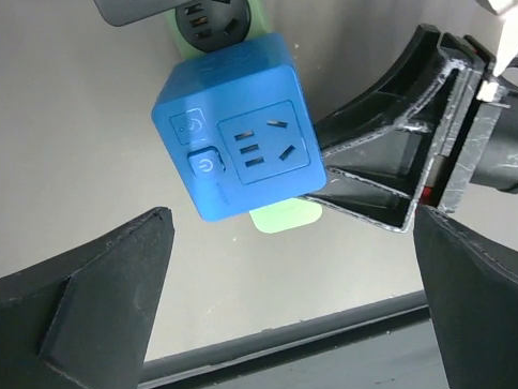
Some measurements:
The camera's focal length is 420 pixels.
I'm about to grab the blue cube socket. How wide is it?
2.3 inches
